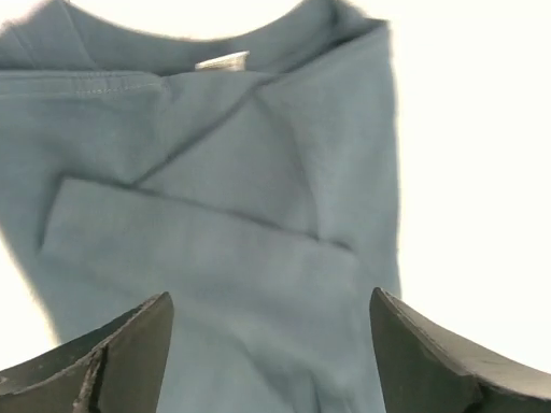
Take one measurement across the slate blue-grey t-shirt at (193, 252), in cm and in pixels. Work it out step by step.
Actual span ≈ 24.9 cm
Edge pixels: (15, 257), (395, 248)
Apparent span = √((395 − 15)² + (257 − 248)²) = 380 px
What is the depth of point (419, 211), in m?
0.331
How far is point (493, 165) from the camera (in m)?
0.366
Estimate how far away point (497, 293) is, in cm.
40.7
